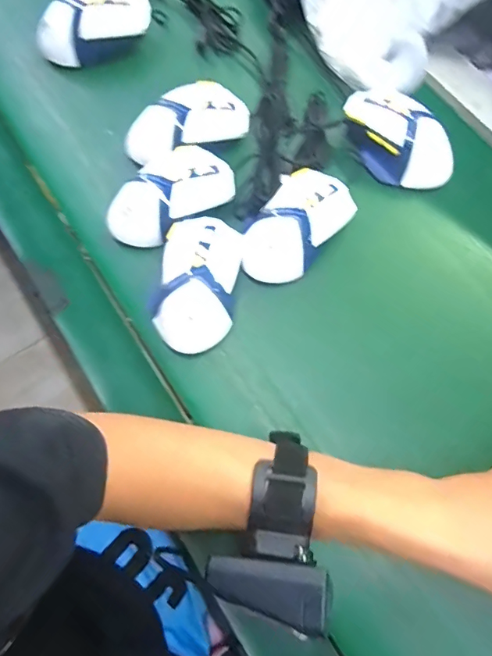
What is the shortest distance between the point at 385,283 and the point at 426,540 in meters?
0.237

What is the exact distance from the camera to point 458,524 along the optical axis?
9.86 inches

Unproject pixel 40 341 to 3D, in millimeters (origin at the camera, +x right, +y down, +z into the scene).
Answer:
(-557, 37, 1204)

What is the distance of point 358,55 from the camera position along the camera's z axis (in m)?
0.477

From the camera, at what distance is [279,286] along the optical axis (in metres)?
0.407

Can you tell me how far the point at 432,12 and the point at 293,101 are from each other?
173 mm

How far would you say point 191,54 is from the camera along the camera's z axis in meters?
0.512

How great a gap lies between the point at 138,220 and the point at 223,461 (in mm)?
234

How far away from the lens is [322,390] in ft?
1.269

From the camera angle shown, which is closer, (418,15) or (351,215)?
(351,215)

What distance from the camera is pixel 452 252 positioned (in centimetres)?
43.9

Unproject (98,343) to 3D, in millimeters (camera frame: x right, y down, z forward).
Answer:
(-128, 13, 384)

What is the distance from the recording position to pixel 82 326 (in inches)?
15.41

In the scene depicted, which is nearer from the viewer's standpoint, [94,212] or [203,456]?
[203,456]

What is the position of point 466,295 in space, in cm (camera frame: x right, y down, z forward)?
(20.8, -3.1, 42.0)

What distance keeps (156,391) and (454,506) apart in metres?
0.228

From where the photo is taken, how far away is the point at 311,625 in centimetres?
23.1

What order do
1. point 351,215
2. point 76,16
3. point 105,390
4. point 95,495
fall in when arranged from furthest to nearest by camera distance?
point 76,16, point 351,215, point 105,390, point 95,495

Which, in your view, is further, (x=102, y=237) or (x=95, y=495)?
(x=102, y=237)

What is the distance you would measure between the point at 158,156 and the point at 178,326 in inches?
6.65

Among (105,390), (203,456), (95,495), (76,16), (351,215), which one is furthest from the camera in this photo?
(76,16)

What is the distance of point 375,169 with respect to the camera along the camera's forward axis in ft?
1.459

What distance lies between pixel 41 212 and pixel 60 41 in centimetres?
19.7
